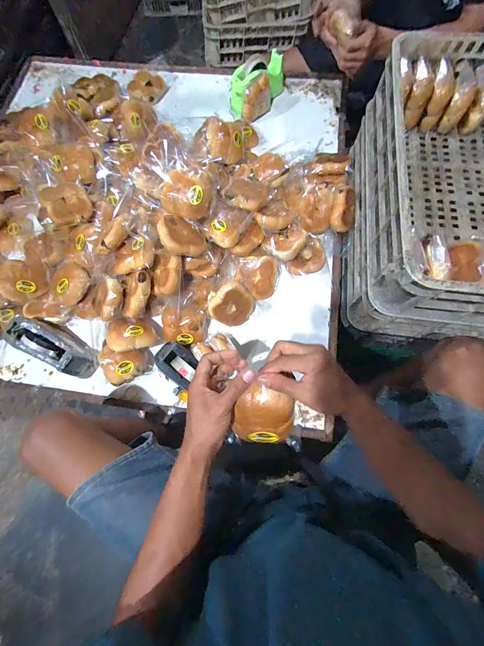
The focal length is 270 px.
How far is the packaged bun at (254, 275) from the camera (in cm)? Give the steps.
Endpoints: (256, 256), (256, 301)
Physical size ≈ 12.1 cm
Apparent size = 301 - 256 = 45 px
Depth = focal length * physical size / apparent size = 270 * 12.1 / 45 = 72.6 cm
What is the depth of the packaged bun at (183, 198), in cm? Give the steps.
Endpoints: (160, 195), (214, 195)
Physical size ≈ 12.9 cm
Apparent size = 214 - 160 = 54 px
Depth = focal length * physical size / apparent size = 270 * 12.9 / 54 = 64.5 cm
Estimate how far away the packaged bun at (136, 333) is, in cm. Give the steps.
Endpoints: (105, 336), (158, 327)
Physical size ≈ 13.5 cm
Apparent size = sqrt((158 - 105)^2 + (336 - 327)^2) = 54 px
Depth = focal length * physical size / apparent size = 270 * 13.5 / 54 = 67.5 cm
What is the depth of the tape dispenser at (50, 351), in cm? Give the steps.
Endpoints: (10, 321), (98, 367)
Physical size ≈ 25.2 cm
Apparent size = sqrt((98 - 10)^2 + (367 - 321)^2) = 99 px
Depth = focal length * physical size / apparent size = 270 * 25.2 / 99 = 68.7 cm
